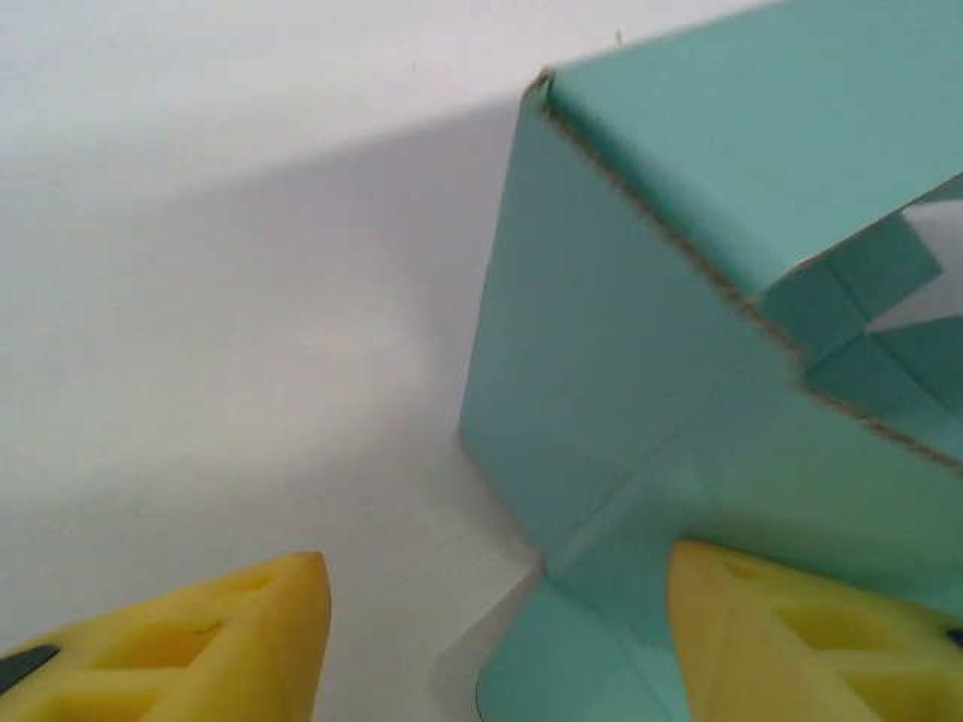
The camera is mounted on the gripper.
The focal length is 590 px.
what's the side-to-side gap from the fingers to the paper box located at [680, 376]
No need to be exact. Answer in a sentence.
Taken left-right from the claw, the paper box is located 0.02 m right.
depth of the paper box
No need to be exact. Answer in a sentence.
The paper box lies at roughly 0.07 m from the camera.
